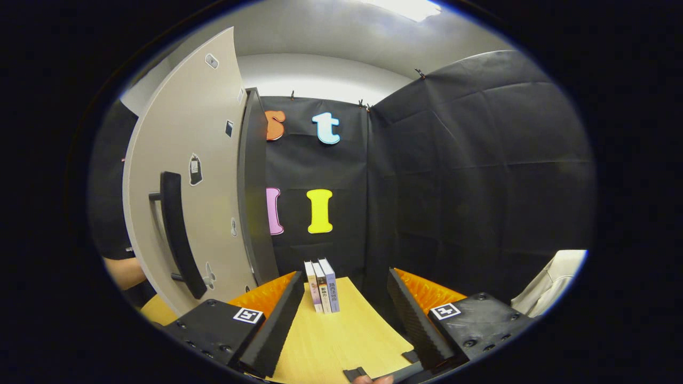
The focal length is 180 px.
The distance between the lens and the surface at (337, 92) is 109.0 cm.
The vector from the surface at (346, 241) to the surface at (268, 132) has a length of 90.9 cm.
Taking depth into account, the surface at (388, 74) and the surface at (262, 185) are 186.1 cm apart.
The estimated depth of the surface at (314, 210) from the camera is 100.2 cm.
